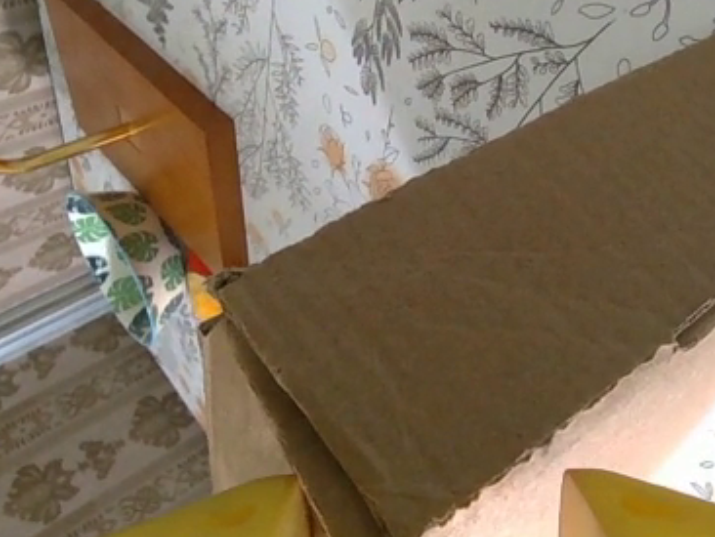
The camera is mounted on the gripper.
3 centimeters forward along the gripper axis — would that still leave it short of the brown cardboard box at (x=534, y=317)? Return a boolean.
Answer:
False
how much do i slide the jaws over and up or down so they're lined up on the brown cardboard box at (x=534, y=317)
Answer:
1.2 centimeters to the right and 1.9 centimeters up.
